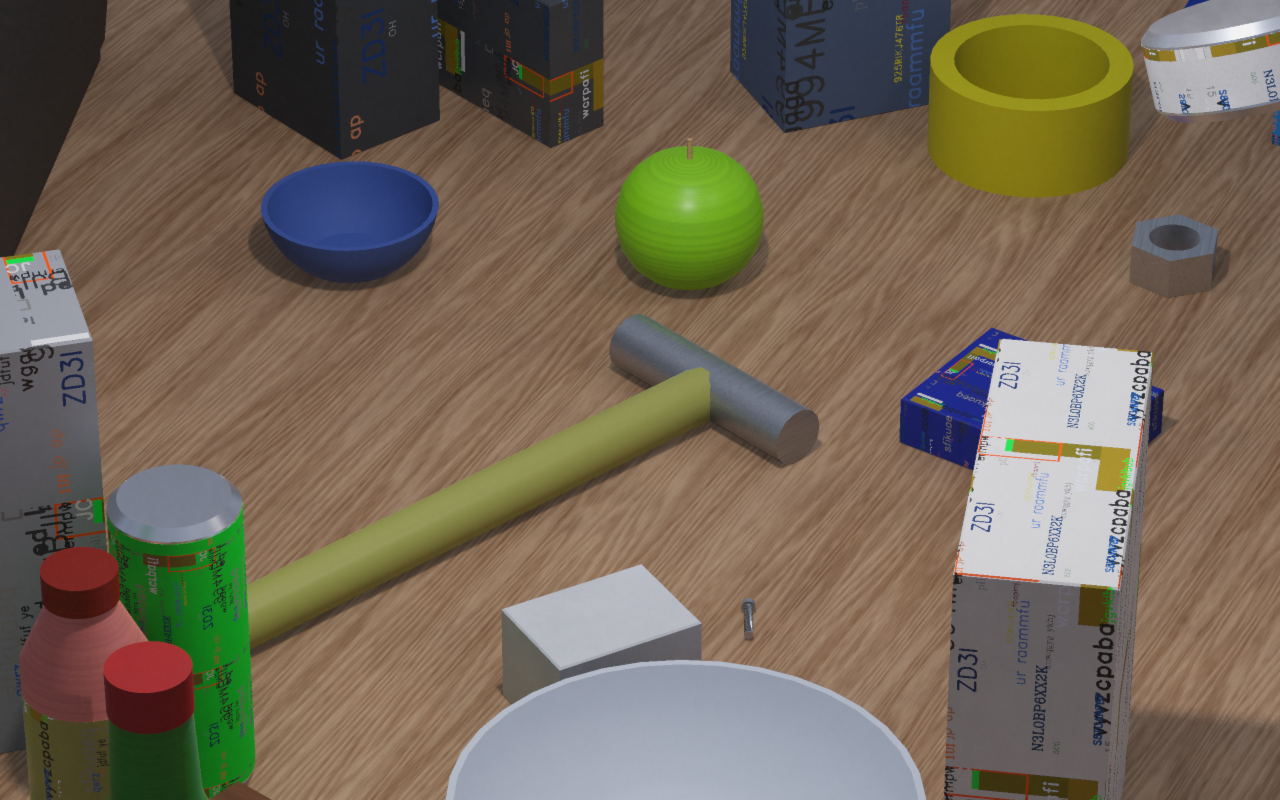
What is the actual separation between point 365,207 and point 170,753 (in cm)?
72.3

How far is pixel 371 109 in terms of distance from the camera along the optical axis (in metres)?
2.410

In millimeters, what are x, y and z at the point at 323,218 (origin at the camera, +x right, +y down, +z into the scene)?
(-151, -87, 2344)

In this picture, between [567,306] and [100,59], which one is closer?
[567,306]

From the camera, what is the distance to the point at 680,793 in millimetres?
1964

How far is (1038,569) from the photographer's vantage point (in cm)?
176.6

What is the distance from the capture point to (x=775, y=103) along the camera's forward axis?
2437 mm

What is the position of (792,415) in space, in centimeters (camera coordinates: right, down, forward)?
(6.7, 0.7, 216.7)

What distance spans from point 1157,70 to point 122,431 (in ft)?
1.826

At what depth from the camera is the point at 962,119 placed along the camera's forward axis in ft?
7.793

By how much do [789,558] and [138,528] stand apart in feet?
1.112

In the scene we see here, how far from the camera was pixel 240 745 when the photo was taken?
77.34 inches

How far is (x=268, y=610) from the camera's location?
2050 millimetres

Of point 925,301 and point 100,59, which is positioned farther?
point 100,59

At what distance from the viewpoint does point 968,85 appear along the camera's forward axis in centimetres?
237.7

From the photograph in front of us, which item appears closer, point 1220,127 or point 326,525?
point 326,525

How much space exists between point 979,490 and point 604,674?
0.224 m
